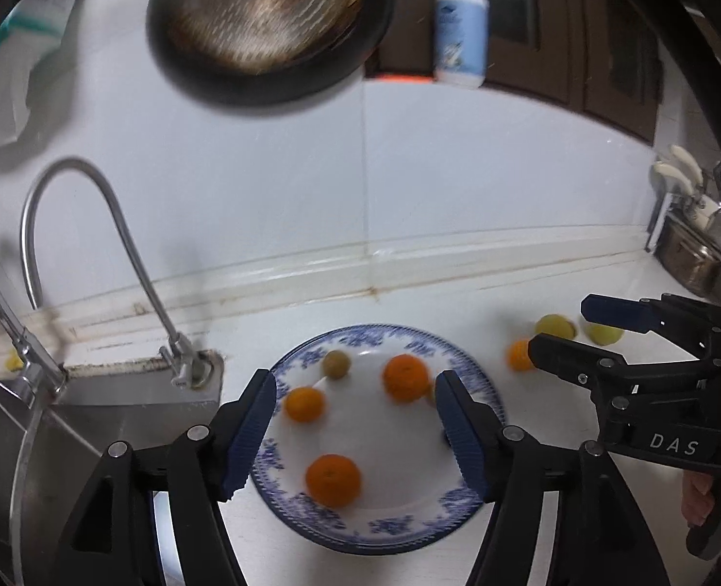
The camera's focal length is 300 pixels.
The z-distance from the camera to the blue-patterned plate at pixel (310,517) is 16 cm.
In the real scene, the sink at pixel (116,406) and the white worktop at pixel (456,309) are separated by 44 cm, point to point.
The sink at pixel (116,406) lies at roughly 25 cm from the camera.
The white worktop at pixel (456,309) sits 35 cm from the camera.
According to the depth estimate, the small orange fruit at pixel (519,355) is 26 cm from the camera.
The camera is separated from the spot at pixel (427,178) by 31 cm.
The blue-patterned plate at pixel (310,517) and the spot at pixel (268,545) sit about 4 cm from each other.
